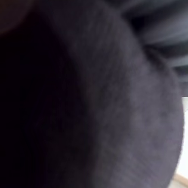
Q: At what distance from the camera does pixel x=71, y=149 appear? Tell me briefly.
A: Close to 62 millimetres.
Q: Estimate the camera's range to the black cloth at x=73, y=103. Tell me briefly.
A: The camera is 63 millimetres from the black cloth at x=73, y=103.
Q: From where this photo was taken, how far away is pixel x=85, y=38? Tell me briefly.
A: It's about 62 millimetres away.
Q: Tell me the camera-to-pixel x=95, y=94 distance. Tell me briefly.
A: Close to 54 millimetres.
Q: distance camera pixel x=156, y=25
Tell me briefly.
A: It's roughly 53 millimetres from the lens.
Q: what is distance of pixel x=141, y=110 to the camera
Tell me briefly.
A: Pixel x=141, y=110 sits about 67 millimetres away.
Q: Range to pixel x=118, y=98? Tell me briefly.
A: Depth: 62 millimetres.
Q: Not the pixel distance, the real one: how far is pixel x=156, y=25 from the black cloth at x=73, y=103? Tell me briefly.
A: It comes to 50 millimetres.
